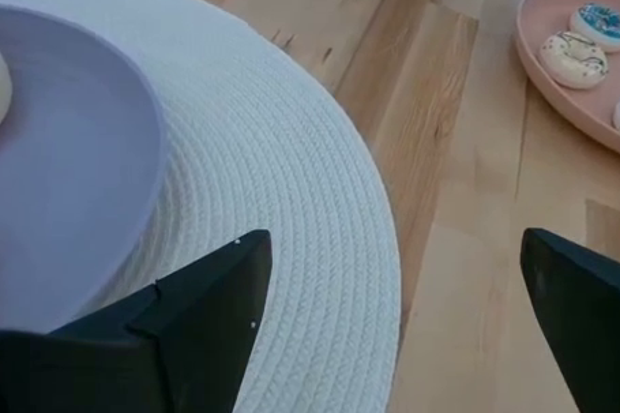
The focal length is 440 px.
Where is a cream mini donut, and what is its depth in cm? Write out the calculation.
Position in the image: (572, 60)
Edge pixels: (550, 36), (597, 84)
Apparent size = √((597 - 550)² + (84 - 36)²) = 67 px
True size ≈ 4.7 cm
Depth = focal length × true size / apparent size = 440 × 4.7 / 67 = 30.9 cm
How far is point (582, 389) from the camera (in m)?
0.083
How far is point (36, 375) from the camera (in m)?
0.040
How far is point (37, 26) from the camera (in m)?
0.224
